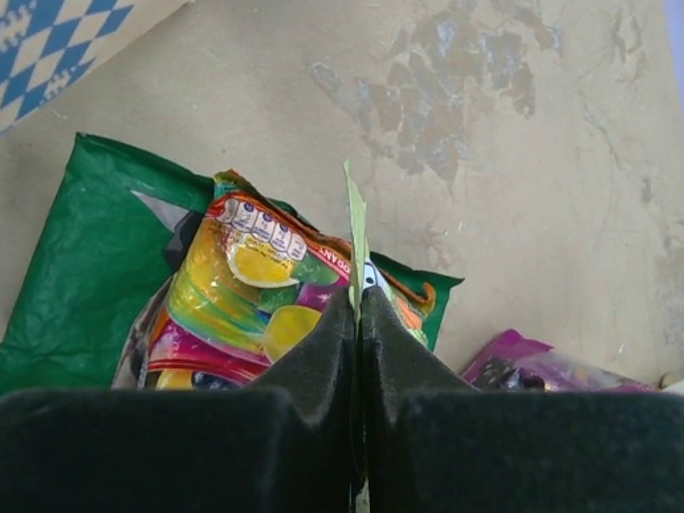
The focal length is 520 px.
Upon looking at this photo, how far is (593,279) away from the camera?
0.406 m

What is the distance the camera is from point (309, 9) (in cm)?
28.0

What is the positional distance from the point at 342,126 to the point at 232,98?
64 millimetres

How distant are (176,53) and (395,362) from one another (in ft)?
0.718

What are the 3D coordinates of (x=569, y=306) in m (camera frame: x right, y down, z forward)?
(0.176, 0.039, 0.397)

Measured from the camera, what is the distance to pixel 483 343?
1.177ft

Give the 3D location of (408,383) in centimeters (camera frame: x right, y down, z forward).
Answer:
(1.0, 1.9, 8.0)

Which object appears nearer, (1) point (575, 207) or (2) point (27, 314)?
(2) point (27, 314)

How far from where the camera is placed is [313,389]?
3.07 inches

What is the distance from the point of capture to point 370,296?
0.133 meters

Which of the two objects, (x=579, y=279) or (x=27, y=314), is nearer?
(x=27, y=314)

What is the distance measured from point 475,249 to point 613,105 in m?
0.179

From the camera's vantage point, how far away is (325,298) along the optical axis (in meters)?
0.221

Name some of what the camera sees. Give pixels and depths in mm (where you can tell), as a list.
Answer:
- colourful candy pack (241, 286): 203 mm
- small packet (353, 214)
- green packet (56, 286): 193 mm

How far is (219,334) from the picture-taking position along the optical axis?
200 millimetres

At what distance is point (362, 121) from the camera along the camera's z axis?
0.987ft

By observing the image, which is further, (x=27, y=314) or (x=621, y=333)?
(x=621, y=333)

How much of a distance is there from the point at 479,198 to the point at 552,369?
11.9cm
